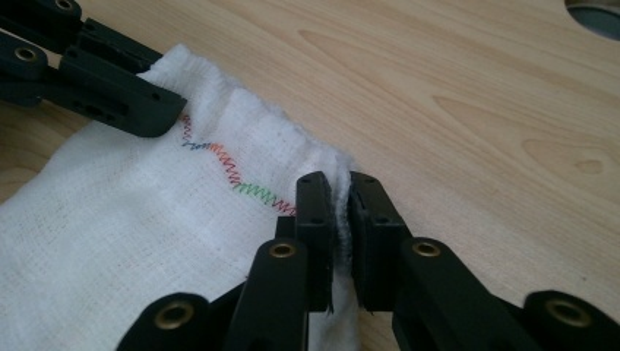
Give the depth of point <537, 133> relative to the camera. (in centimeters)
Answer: 12.7 centimeters
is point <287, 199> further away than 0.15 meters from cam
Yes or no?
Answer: no
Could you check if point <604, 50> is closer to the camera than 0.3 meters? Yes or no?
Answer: yes
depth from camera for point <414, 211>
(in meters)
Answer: 0.116 meters
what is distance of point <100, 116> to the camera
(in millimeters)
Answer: 113 millimeters
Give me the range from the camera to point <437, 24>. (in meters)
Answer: 0.159 meters
